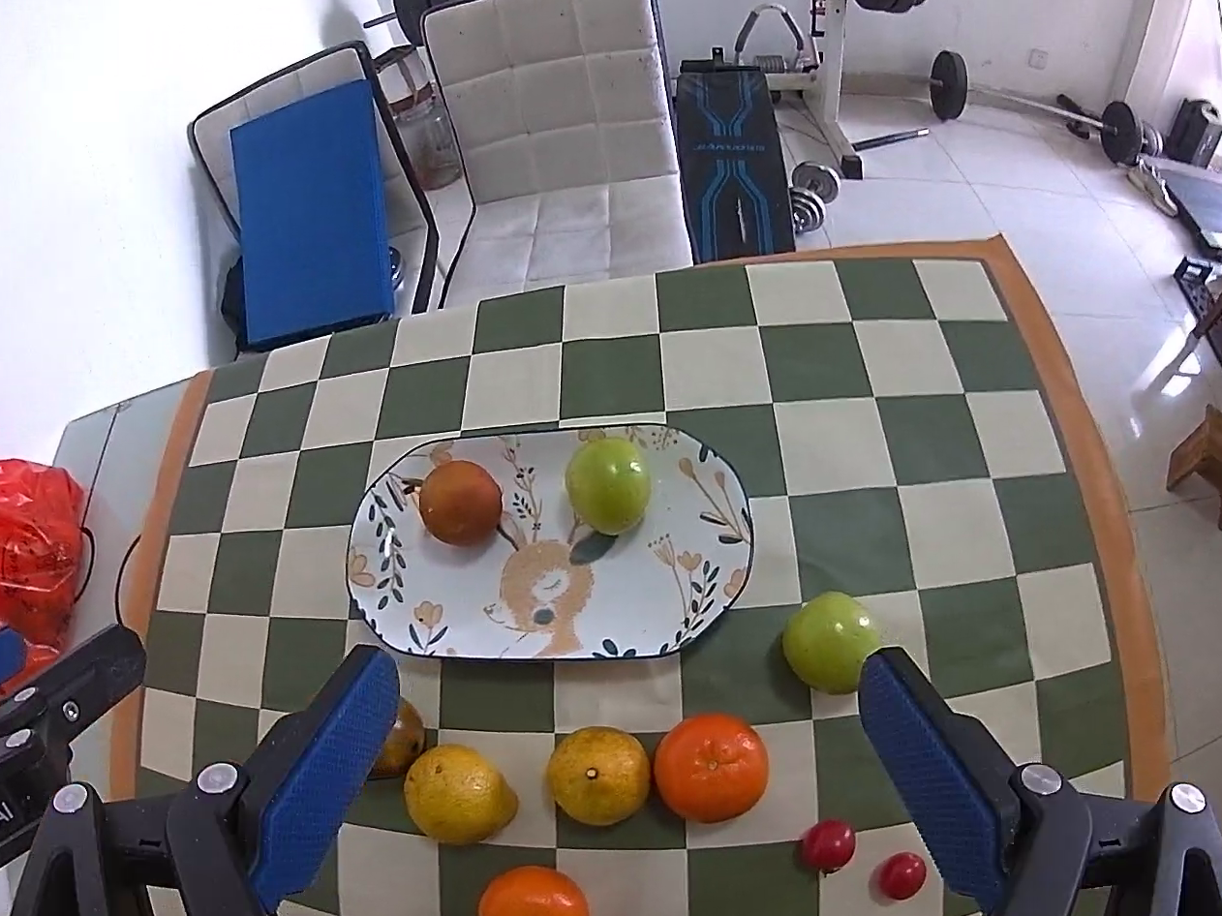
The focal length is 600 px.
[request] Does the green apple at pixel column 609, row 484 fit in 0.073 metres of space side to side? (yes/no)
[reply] yes
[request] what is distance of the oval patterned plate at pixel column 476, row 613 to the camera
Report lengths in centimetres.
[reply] about 37.6 centimetres
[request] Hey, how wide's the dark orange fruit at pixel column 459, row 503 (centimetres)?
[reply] about 5.8 centimetres
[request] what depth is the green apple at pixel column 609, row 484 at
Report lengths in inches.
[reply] about 14.0 inches
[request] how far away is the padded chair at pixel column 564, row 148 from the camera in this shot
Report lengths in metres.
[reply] about 0.954 metres
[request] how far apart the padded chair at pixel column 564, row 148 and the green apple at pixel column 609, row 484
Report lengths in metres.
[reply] about 0.859 metres
